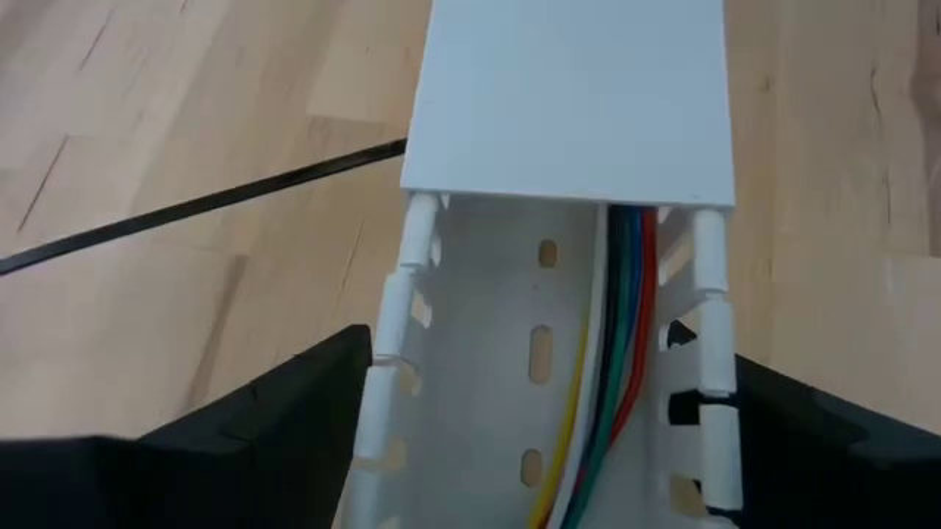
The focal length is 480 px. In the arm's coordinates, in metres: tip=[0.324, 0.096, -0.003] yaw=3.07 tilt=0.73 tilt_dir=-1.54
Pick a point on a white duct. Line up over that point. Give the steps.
White duct: at (566, 103)
Spot straight below the gripper: (519, 366)
Gap right in the picture ≈ 0.012 m
Gap up in the picture ≈ 0.045 m
Picture right, in the arm's axes = (cos(yaw), sin(yaw)) = (cos(3.07), sin(3.07)) = (-0.997, 0.072)
Picture up, in the arm's axes = (-sin(yaw), cos(yaw)) = (-0.072, -0.997)
Move = gap right × picture right + gap up × picture up = 0.012 × (-0.997, 0.072) + 0.045 × (-0.072, -0.997) = (-0.015, -0.044) m
Goal = tip + move = (0.324, 0.096) + (-0.015, -0.044) = (0.309, 0.052) m
Length of the move = √((-0.015)² + (-0.044)²) = 0.046 m
Lined up before the move (within 0.02 m)? 0.046 ≥ 0.02, so no
